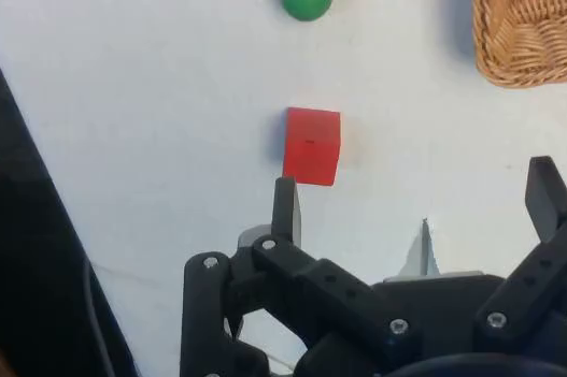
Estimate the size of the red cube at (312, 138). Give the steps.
Physical span ≈ 6.7 cm
Endpoints: (309, 183), (315, 110)
Span in pixels = √((315 - 309)² + (183 - 110)²) = 73 px
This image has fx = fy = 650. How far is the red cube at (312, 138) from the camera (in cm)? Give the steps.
Depth = focal length × physical span / span in pixels = 650 × 6.7 / 73 = 59.7 cm
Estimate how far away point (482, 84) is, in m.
0.588
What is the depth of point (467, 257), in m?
0.744
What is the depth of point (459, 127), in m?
0.620
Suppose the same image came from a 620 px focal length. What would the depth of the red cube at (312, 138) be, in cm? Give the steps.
Depth = focal length × physical span / span in pixels = 620 × 6.7 / 73 = 56.9 cm
